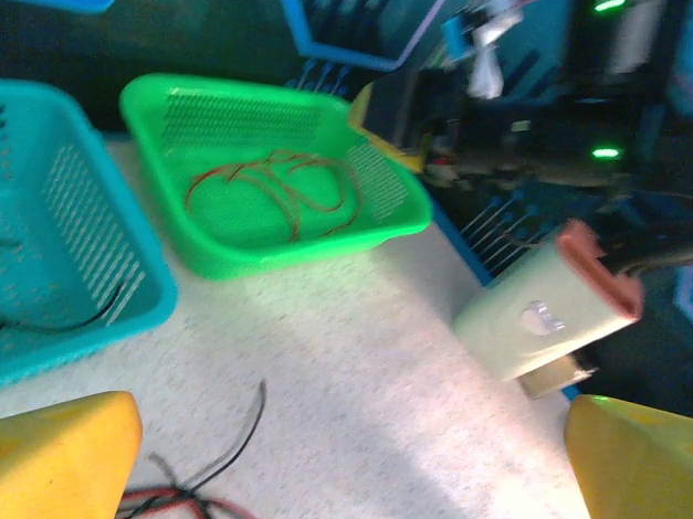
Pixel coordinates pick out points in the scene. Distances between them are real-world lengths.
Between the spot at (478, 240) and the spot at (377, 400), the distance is 0.426 m.
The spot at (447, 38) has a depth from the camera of 0.338 m.
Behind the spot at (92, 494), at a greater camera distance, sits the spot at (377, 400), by 0.416 m.
